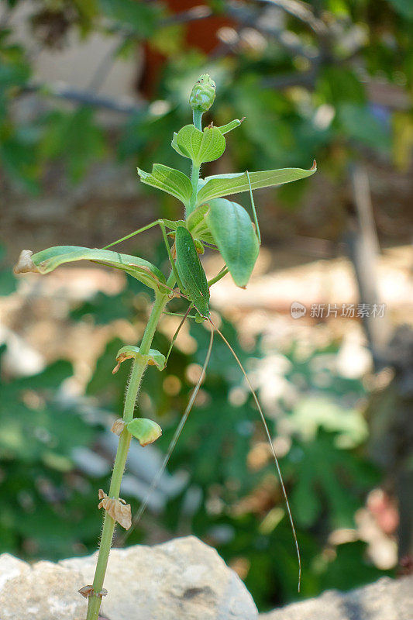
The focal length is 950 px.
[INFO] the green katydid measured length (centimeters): 11.9
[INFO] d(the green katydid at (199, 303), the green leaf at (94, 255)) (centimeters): 3.6
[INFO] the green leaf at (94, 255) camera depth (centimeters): 28.8
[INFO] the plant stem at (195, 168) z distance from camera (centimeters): 30.5
